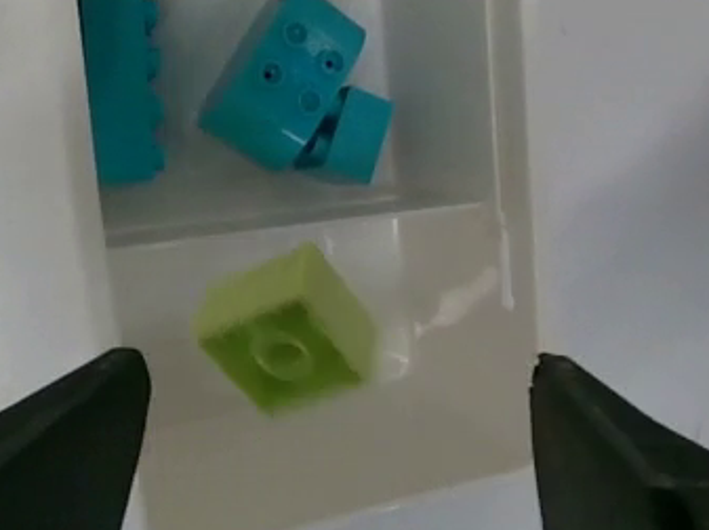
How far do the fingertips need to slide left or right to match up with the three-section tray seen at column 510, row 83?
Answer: 5.4cm to the right
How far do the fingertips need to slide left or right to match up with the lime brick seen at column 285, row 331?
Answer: 1.1cm to the left
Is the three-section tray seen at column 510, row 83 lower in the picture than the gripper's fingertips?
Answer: no
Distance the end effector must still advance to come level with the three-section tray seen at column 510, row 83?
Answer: 13.6cm
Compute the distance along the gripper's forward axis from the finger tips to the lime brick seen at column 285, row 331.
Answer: 3.2cm
